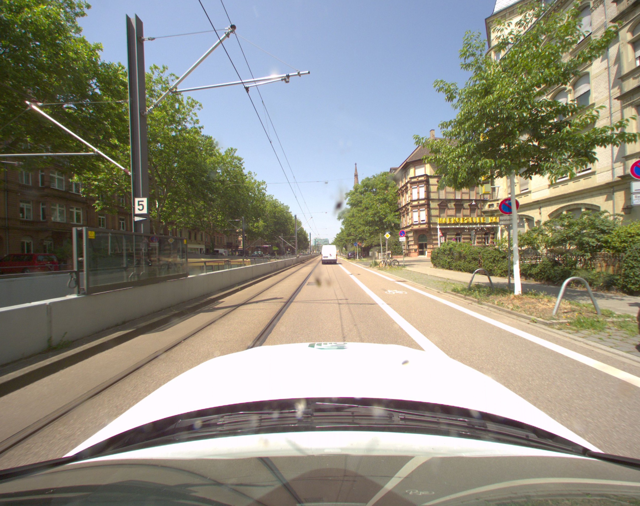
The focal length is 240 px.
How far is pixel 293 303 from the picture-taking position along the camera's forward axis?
23.7 ft

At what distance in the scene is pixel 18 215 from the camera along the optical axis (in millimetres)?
25009

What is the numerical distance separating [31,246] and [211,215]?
2091 cm

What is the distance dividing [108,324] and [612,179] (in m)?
20.5

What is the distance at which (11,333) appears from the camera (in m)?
3.22

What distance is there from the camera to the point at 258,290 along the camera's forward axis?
32.9 ft

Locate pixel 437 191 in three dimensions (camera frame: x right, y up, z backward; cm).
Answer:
(324, 172, -688)

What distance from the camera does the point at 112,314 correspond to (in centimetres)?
472

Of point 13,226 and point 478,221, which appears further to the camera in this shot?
point 13,226

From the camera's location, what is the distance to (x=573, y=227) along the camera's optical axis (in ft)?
27.7

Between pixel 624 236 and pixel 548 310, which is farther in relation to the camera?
pixel 624 236

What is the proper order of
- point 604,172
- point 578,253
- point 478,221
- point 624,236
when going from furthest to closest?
1. point 478,221
2. point 604,172
3. point 578,253
4. point 624,236

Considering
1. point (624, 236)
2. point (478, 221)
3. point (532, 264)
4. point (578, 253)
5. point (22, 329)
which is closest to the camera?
point (22, 329)

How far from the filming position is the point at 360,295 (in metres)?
8.49

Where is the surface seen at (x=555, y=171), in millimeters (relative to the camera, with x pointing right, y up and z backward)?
(5213, 1792, -5412)

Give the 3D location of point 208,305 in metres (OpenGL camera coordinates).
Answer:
(-3.54, -1.63, -7.32)

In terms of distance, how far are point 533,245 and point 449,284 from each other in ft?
12.6

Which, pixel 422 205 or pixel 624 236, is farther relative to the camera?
pixel 422 205

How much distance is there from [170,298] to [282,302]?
120 inches

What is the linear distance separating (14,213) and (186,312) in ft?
112

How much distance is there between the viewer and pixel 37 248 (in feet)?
87.0

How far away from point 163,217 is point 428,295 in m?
31.1

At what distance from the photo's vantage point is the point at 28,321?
338 cm
